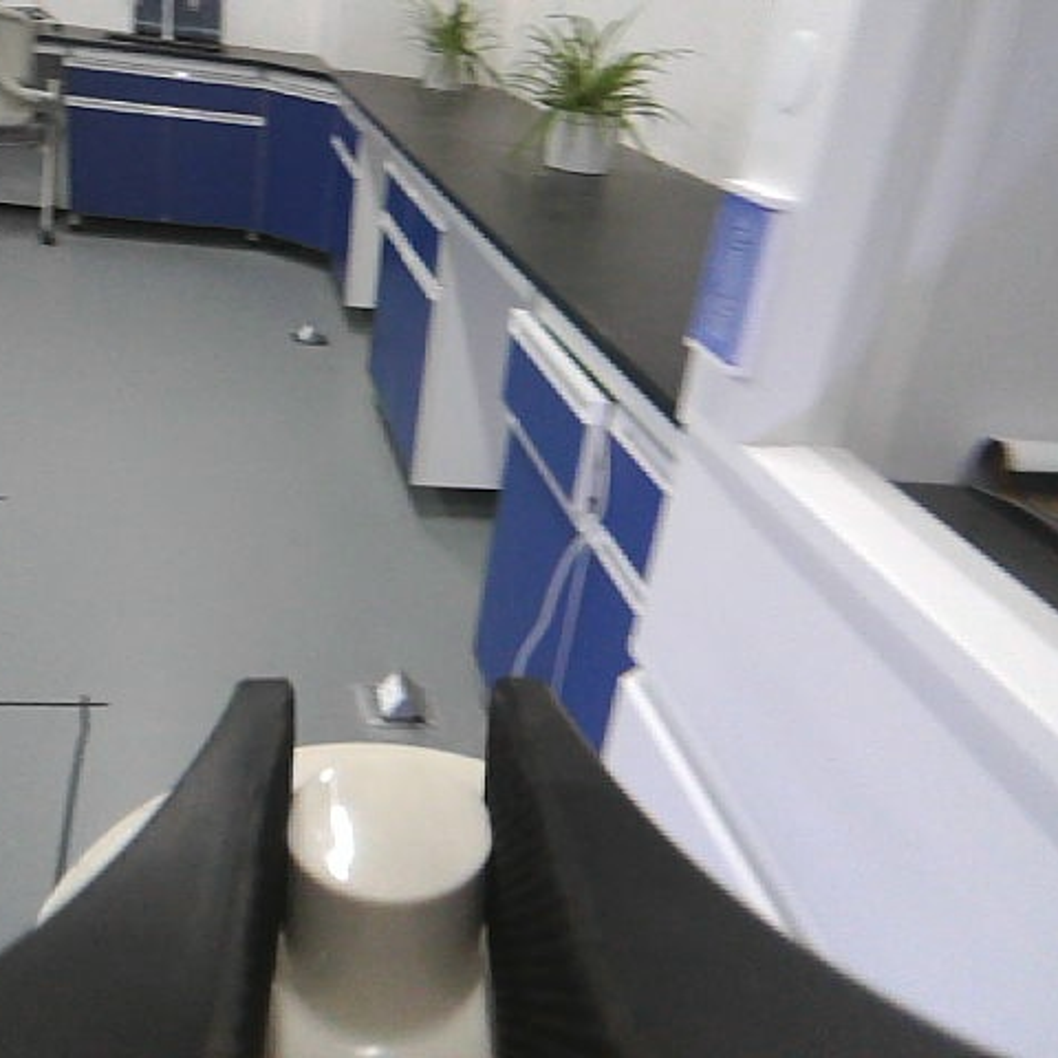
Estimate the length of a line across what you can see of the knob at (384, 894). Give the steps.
Real span ≈ 1.8 cm
Edges: (289, 891), (480, 899)
Apparent span = √((480 − 289)² + (899 − 891)²) = 191 px
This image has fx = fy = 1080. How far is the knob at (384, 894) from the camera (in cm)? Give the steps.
Distance = focal length × real span ÷ apparent span = 1080 × 1.8 ÷ 191 = 10.2 cm
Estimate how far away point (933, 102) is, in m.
0.57
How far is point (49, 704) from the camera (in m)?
1.67
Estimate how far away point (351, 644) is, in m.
1.94
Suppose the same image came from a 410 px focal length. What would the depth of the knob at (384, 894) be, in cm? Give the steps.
Distance = focal length × real span ÷ apparent span = 410 × 1.8 ÷ 191 = 3.9 cm
